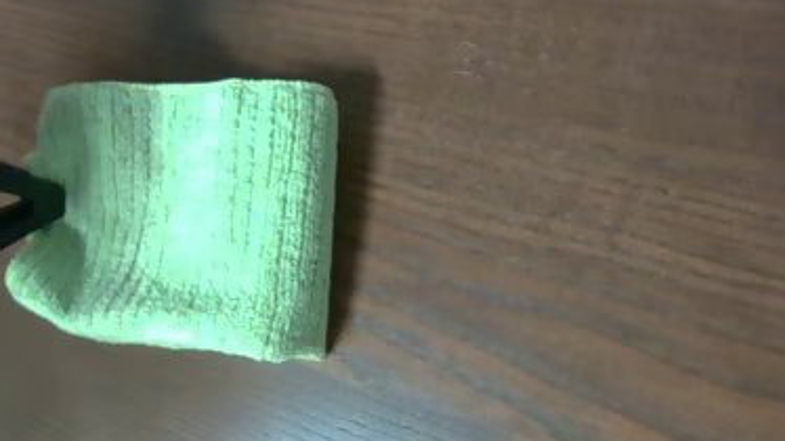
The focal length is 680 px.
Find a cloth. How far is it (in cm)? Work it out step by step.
Position in the image: (177, 261)
Edge pixels: (165, 345), (177, 85)
Apparent size = √((177 − 165)² + (345 − 85)²) = 260 px
Real size ≈ 11.2 cm
Distance from the camera = focal length × real size ÷ apparent size = 680 × 11.2 ÷ 260 = 29.3 cm
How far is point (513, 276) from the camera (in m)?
0.274
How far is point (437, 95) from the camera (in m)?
0.291
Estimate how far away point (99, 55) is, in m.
0.365
